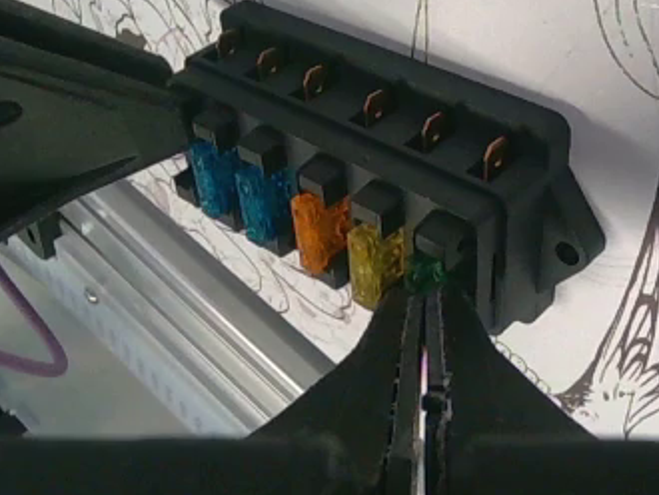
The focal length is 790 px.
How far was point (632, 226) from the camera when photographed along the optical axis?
0.15 meters

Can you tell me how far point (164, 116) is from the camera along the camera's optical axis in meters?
0.18

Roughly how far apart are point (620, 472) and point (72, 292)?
431mm

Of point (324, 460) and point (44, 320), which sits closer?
point (324, 460)

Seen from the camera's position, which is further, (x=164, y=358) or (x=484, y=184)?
(x=164, y=358)

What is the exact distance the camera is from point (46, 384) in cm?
62.5

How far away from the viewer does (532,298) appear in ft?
0.53

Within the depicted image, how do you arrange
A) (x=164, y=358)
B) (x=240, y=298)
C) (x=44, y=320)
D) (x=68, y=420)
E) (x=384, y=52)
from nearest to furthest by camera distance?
1. (x=384, y=52)
2. (x=240, y=298)
3. (x=164, y=358)
4. (x=44, y=320)
5. (x=68, y=420)

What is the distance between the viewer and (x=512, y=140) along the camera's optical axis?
0.488 feet

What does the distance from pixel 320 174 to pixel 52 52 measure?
69mm

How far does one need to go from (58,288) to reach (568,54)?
14.66 inches

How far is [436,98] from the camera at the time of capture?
0.16 m

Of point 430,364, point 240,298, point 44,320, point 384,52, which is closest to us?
point 430,364

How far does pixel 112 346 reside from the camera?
1.451 ft

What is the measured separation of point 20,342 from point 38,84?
1.572 ft

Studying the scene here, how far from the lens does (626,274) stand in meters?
0.15

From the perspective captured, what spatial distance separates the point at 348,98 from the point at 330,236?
0.03 metres

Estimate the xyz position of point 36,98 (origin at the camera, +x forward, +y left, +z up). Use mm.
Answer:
(164, 58, 30)

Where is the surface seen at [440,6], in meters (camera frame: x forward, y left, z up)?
(0.152, -0.022, 0.048)

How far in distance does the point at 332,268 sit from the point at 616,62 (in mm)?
71

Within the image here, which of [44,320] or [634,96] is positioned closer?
[634,96]

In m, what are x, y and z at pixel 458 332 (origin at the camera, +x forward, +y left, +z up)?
(0.112, -0.019, -0.012)

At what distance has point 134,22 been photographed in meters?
0.24
